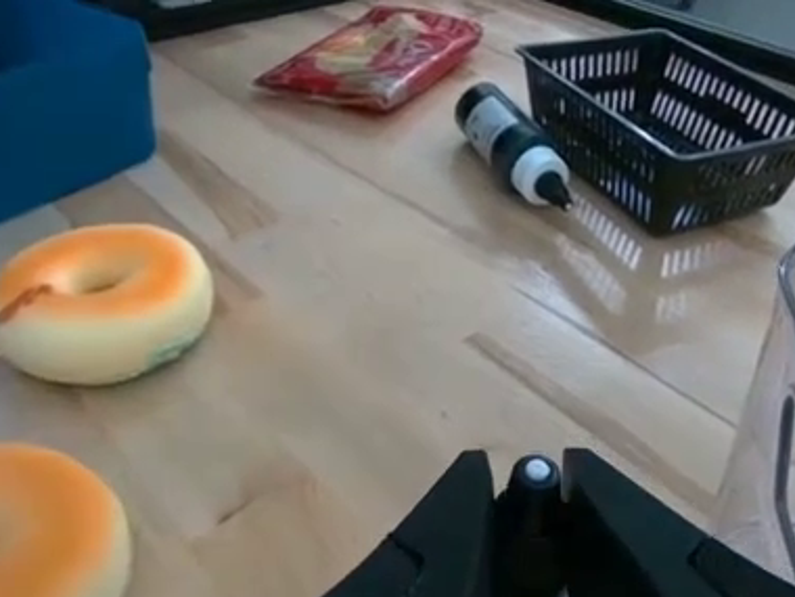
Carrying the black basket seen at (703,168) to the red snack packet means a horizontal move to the left in the frame.
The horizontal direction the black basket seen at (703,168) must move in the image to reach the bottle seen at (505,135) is left.
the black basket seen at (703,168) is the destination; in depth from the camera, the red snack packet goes closer
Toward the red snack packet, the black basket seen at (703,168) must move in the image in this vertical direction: up.
